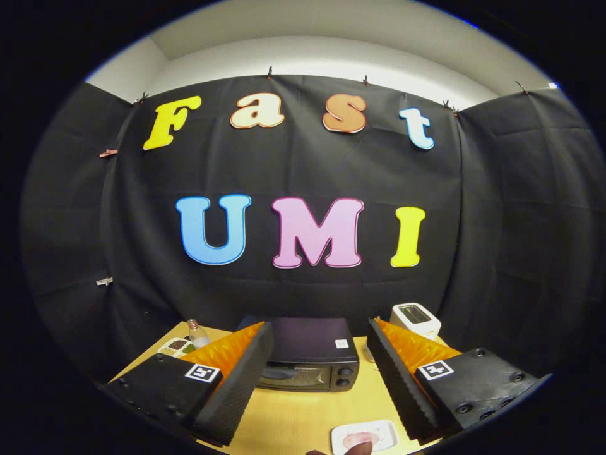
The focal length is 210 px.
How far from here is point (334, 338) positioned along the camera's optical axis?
478 millimetres

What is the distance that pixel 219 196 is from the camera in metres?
0.799

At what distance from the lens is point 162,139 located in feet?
2.539

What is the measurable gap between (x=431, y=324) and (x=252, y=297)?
0.697 meters

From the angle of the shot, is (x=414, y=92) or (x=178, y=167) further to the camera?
(x=414, y=92)

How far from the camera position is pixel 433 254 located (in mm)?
852

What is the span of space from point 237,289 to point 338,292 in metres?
0.427

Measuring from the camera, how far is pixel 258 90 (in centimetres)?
80.4

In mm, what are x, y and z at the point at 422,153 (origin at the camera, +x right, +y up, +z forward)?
(600, 448, 870)

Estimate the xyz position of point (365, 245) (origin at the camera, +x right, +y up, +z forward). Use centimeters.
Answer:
(25.7, -8.5, 82.6)

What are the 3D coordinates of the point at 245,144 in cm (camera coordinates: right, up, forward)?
(-25.4, 40.8, 80.2)

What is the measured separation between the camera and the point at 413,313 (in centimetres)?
60.6

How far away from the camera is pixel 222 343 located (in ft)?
0.332

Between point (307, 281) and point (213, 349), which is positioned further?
point (307, 281)

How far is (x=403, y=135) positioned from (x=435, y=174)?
279 millimetres

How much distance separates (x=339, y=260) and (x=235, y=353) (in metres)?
0.753

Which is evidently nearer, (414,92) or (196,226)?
(196,226)

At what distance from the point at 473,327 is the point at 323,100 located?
5.223 feet

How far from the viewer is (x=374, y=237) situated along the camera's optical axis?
828 millimetres

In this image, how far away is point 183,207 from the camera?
2.583 ft

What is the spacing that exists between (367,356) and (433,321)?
10.89 inches

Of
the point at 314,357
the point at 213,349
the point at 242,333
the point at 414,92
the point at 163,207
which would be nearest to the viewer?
the point at 213,349

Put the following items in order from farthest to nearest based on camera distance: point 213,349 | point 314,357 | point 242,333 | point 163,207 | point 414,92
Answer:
point 414,92, point 163,207, point 314,357, point 242,333, point 213,349
